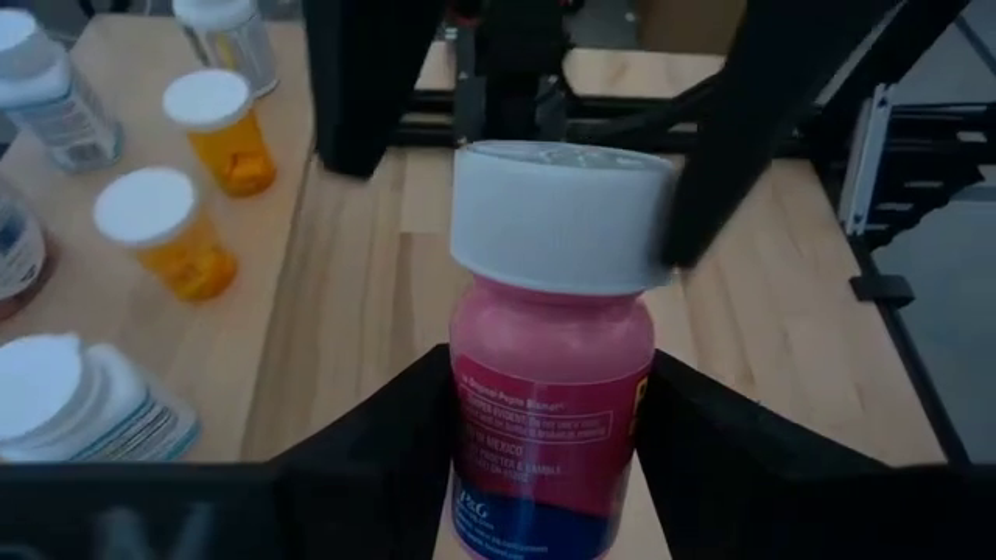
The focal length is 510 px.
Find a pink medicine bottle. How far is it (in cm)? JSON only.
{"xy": [557, 203], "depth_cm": 7.4}
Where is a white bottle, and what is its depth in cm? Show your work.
Position in the image: (223, 24)
Edge pixels: (198, 55), (265, 30)
Apparent span = sqrt((265 - 198)**2 + (55 - 30)**2) = 72 px
True span ~ 4.7 cm
Depth = focal length * true span / apparent span = 510 * 4.7 / 72 = 33.3 cm
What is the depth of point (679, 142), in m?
0.579
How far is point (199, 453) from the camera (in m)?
0.245
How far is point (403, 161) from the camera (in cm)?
55.0
